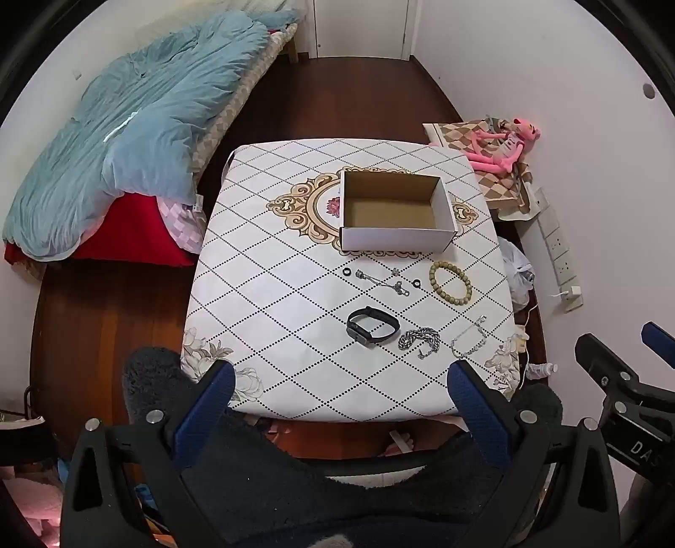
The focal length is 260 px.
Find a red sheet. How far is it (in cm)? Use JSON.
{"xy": [132, 232], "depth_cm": 57.9}
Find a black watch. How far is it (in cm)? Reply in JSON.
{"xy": [355, 330], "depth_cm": 37.4}
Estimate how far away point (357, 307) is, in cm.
40.0
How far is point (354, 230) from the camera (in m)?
0.377
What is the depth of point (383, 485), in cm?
31.0
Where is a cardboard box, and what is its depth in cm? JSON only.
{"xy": [387, 210], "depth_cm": 46.3}
